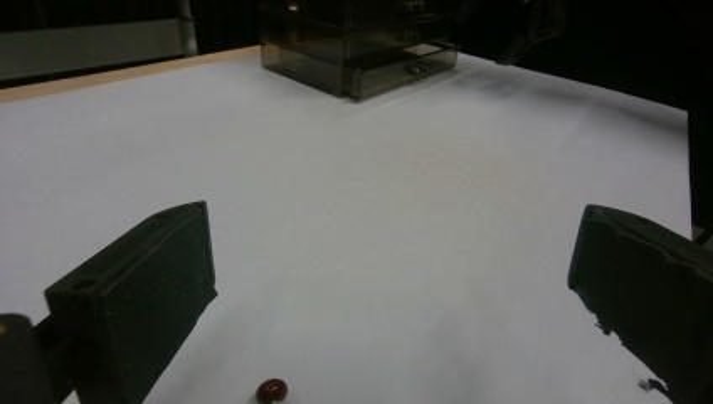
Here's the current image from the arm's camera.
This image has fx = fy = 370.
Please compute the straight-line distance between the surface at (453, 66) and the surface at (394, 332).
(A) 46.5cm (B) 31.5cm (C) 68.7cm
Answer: A
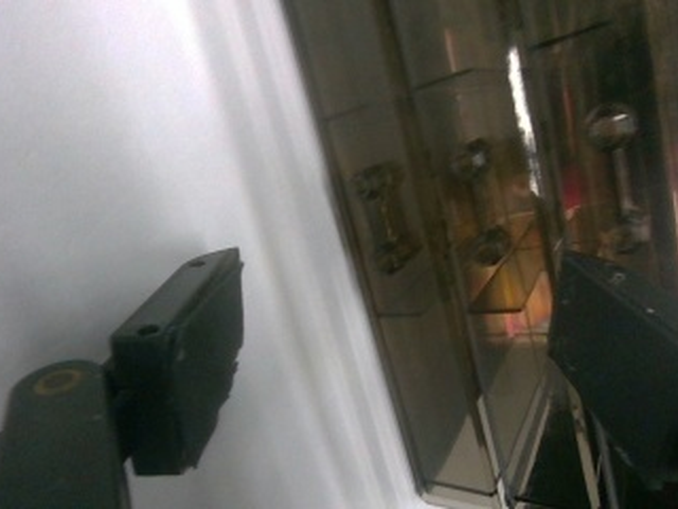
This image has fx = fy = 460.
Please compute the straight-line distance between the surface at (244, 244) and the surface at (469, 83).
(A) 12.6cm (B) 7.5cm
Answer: B
